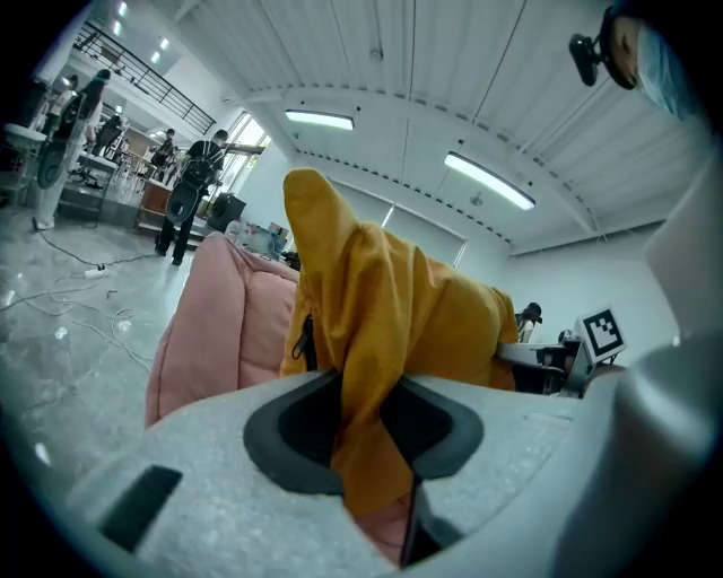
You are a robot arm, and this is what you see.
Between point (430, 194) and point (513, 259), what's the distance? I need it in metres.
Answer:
2.270 metres
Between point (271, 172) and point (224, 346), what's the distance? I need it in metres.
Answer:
5.136 metres
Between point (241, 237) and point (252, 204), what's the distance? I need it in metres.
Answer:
1.298 metres
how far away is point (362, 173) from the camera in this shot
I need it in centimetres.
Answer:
346.1 centimetres
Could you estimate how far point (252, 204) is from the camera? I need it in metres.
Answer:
3.827 metres
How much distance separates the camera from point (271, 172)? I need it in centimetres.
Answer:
371.7 centimetres
